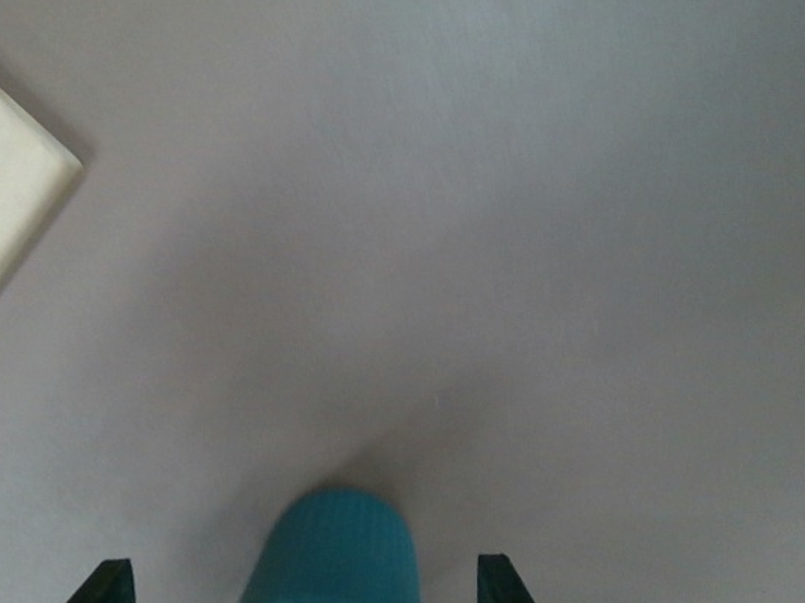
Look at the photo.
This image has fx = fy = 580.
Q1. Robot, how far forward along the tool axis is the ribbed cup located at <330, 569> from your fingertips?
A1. About 5.6 cm.

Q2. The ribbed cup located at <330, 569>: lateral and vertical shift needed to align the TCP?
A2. Right by 0.6 cm, down by 2.9 cm.

